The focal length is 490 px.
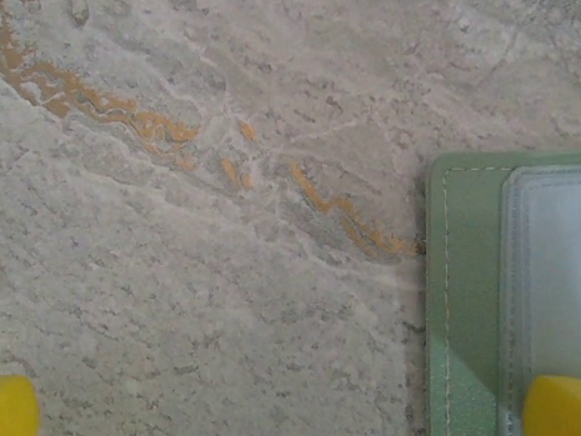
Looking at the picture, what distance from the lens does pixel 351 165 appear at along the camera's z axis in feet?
0.342

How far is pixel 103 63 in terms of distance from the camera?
0.352ft

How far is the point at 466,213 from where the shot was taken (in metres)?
0.103

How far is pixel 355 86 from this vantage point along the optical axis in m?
0.105

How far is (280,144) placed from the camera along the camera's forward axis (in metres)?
0.105

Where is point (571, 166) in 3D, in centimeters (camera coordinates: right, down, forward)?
(5.7, -1.0, 10.0)

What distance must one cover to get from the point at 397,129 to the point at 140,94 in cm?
5.6

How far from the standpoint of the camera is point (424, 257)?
103mm

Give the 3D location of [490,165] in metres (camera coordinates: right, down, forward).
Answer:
(0.041, -0.011, 0.103)

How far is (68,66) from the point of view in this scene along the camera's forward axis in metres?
0.108

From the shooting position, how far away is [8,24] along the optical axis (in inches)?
4.28

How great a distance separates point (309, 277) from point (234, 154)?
31mm

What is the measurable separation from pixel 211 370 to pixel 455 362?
0.166ft

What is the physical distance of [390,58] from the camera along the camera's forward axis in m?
0.105

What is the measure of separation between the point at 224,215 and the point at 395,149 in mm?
39

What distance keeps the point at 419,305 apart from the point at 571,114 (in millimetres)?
51

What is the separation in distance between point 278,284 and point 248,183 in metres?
0.022

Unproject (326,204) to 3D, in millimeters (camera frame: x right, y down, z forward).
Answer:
(8, -3, 104)
